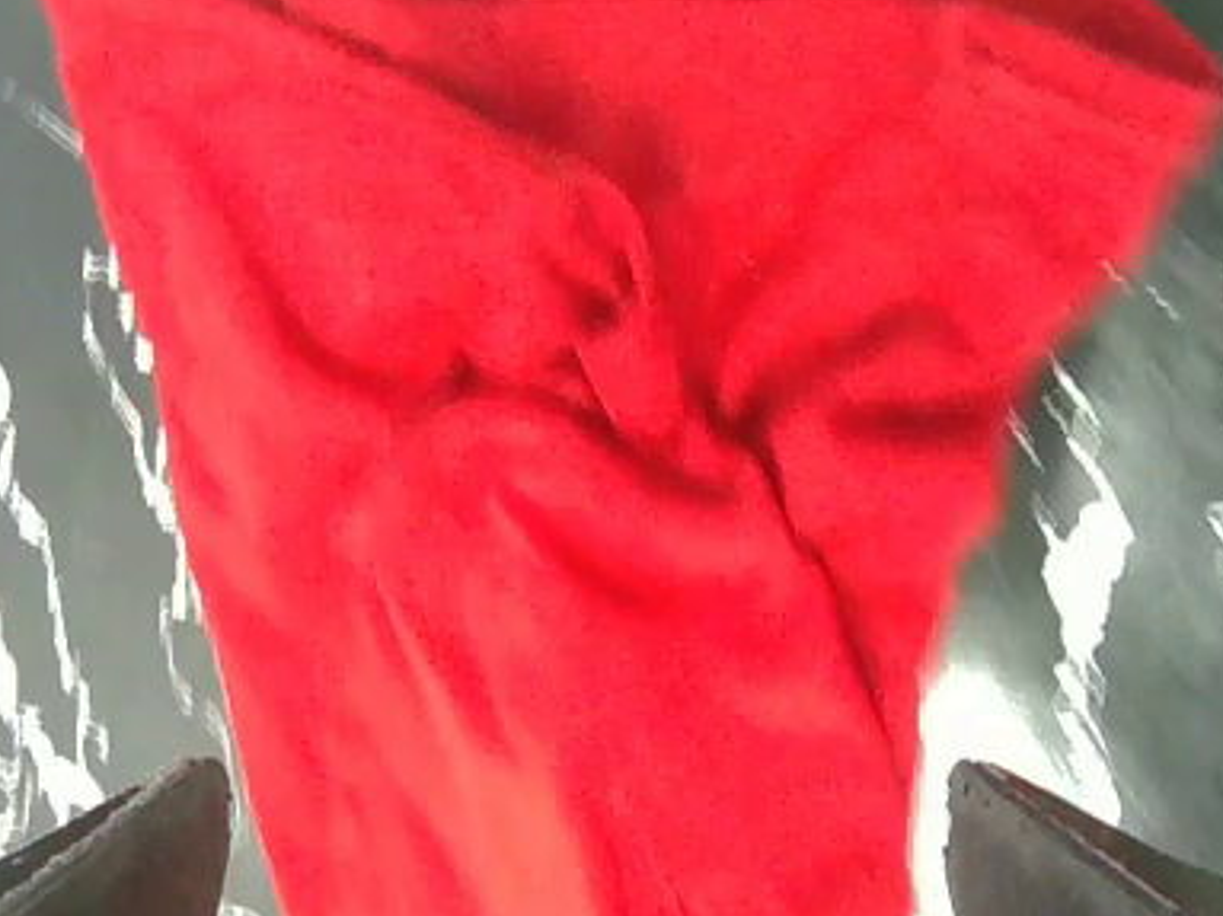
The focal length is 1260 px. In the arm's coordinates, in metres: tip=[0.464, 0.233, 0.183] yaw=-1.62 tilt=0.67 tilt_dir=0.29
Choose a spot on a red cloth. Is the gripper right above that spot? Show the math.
Red cloth: pixel (614, 237)
Spot straight below the gripper: (747, 562)
Error right in the image ≈ -0.033 m
Error up in the image ≈ 0.071 m
Image right, in the arm's axes = (cos(yaw), sin(yaw)) = (cos(-1.62), sin(-1.62)) = (-0.049, -0.999)
Image up, in the arm's axes = (-sin(yaw), cos(yaw)) = (0.999, -0.049)
Move = error right · image right + error up · image up = -0.033 · (-0.049, -0.999) + 0.071 · (0.999, -0.049) = (0.073, 0.029) m
Target = tip + move = (0.464, 0.233) + (0.073, 0.029) = (0.537, 0.262) m
Length of the move = √(0.073² + 0.029²) = 0.079 m
Lined up (within 0.02 m)? 0.079 ≥ 0.02, so no
